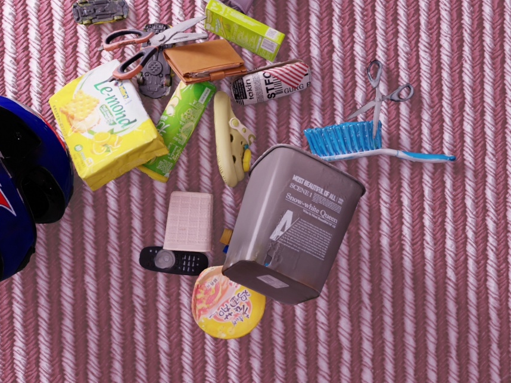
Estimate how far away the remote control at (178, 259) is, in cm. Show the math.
Edges: (139, 256), (208, 266)
Real size parallel to the image plane ≈ 14.0 cm
Size in pixels = sqrt((208 - 139)^2 + (266 - 256)^2) = 70 px
Focal length ≈ 550 px
Distance from the camera = focal length * real size / size in pixels = 550 * 14.0 / 70 = 110.0 cm
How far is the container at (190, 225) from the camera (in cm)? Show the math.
Edges: (187, 191), (187, 251)
Real size parallel to the image plane ≈ 11.6 cm
Size in pixels = 251 - 191 = 60 px
Distance from the camera = focal length * real size / size in pixels = 550 * 11.6 / 60 = 106.3 cm
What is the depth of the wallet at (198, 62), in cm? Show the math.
Edges: (170, 67), (239, 55)
Real size parallel to the image plane ≈ 13.3 cm
Size in pixels = sqrt((239 - 170)^2 + (67 - 55)^2) = 70 px
Distance from the camera = focal length * real size / size in pixels = 550 * 13.3 / 70 = 104.5 cm
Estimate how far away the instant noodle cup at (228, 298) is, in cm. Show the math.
Edges: (195, 281), (257, 324)
Real size parallel to the image plane ≈ 14.7 cm
Size in pixels = sqrt((257 - 195)^2 + (324 - 281)^2) = 75 px
Distance from the camera = focal length * real size / size in pixels = 550 * 14.7 / 75 = 107.8 cm
